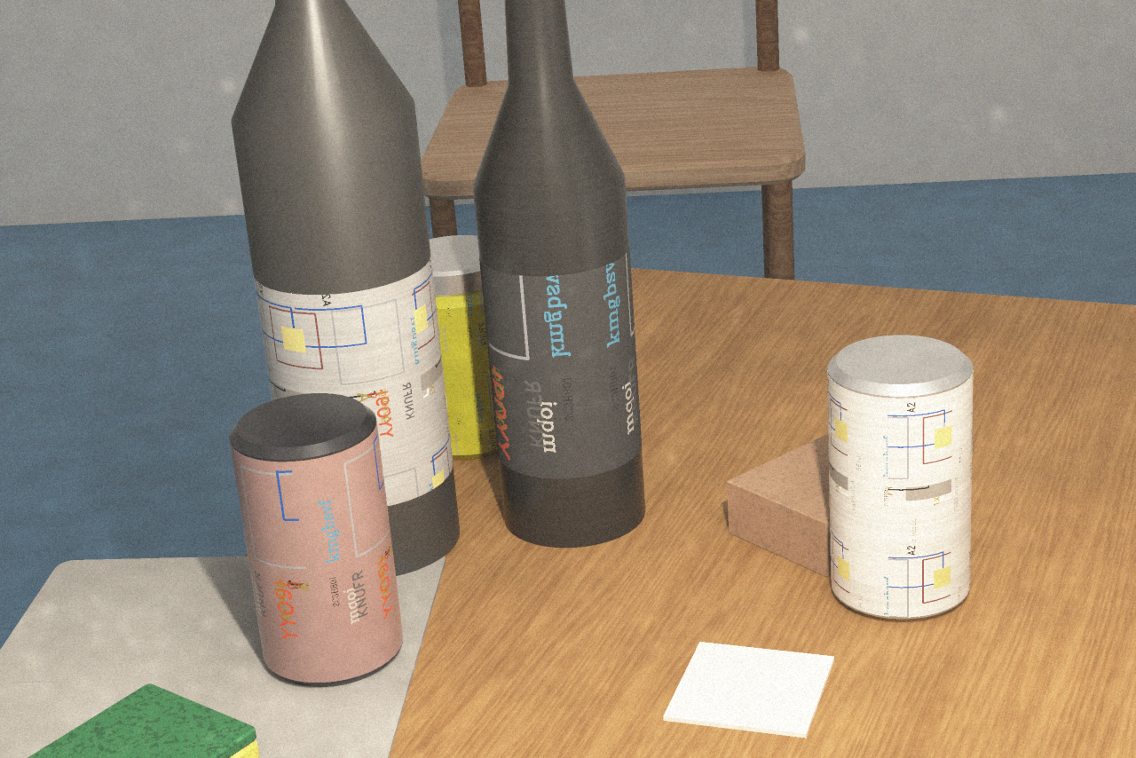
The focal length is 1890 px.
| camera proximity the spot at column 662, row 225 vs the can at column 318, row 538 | The can at column 318, row 538 |
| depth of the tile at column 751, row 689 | 840 mm |
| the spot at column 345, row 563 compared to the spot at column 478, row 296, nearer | The spot at column 345, row 563 |
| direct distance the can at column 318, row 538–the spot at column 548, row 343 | 167 mm |
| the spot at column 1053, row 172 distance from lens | 3407 mm |
